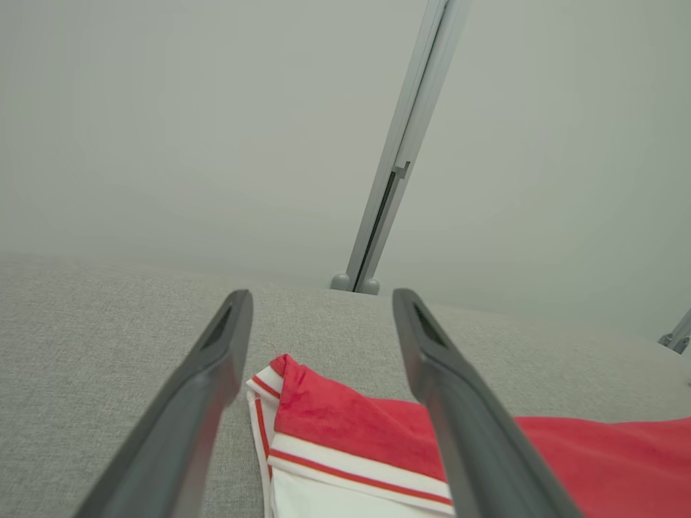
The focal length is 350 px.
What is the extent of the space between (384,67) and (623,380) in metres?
0.58

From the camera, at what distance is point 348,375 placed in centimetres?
28.7

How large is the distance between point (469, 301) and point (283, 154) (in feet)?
1.84

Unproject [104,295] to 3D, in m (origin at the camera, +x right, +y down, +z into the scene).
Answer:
(-0.221, 0.033, 0.313)

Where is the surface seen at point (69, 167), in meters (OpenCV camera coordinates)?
(-0.484, -0.162, 0.599)

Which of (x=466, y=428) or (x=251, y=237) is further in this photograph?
(x=251, y=237)

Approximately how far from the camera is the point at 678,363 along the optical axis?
1.699ft

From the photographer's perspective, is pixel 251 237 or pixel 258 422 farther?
pixel 251 237

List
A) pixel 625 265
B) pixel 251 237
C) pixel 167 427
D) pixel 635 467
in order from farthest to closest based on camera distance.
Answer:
pixel 625 265, pixel 251 237, pixel 635 467, pixel 167 427

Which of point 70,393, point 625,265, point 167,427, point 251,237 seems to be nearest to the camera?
point 167,427

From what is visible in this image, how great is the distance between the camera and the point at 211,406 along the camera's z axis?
70 mm

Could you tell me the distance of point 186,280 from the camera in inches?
14.72

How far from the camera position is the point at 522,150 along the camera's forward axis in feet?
2.41

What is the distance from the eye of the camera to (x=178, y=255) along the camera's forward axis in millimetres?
708

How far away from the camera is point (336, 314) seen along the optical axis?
0.38m

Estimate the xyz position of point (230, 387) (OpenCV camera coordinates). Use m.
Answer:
(-0.026, 0.030, 0.079)

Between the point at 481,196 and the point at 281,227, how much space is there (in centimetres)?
42.5

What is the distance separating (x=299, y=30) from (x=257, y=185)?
267 mm

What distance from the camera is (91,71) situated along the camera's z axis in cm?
54.7

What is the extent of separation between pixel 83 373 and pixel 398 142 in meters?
0.62

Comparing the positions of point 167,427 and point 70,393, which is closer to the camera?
point 167,427

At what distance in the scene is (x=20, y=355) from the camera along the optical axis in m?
0.22

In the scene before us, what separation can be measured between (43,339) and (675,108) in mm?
1113
